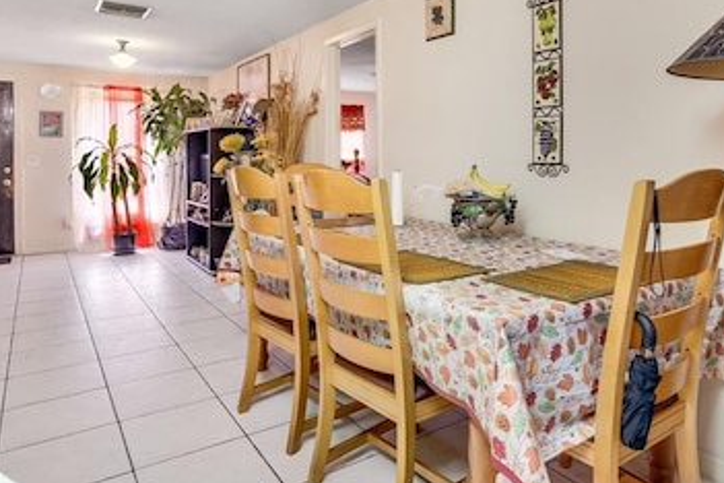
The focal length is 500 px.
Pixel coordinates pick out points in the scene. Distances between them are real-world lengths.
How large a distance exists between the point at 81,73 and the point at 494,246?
20.1 ft

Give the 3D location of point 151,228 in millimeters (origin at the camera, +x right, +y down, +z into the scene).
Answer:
(-2711, -247, 6681)

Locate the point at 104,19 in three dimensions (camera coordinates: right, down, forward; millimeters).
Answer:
(-2046, -1792, 3838)

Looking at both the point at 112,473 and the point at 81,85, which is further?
the point at 81,85

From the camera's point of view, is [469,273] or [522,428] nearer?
[522,428]

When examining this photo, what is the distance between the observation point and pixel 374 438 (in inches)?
76.4

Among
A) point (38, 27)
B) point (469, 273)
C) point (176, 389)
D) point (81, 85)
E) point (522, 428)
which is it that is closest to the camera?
point (522, 428)

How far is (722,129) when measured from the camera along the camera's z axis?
1596 mm

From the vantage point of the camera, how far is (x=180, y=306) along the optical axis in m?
4.02

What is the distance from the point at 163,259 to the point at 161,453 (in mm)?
4168

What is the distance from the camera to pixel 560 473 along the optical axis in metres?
1.92

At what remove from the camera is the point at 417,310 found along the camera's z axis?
1.36 metres

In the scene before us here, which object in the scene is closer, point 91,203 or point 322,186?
point 322,186

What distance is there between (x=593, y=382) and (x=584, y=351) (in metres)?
0.09

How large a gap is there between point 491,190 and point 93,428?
1965 mm

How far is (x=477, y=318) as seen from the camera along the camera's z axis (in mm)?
1159

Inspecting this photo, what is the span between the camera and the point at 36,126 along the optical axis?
603cm

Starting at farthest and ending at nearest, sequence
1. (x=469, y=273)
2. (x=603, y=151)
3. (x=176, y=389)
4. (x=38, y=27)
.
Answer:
(x=38, y=27), (x=176, y=389), (x=603, y=151), (x=469, y=273)

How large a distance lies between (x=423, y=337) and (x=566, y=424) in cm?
39

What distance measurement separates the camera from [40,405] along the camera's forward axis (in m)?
2.50

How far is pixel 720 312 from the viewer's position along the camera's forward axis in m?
1.49

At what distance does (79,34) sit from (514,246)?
4295mm

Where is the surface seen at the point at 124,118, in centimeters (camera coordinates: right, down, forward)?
(-300, -162, 633)
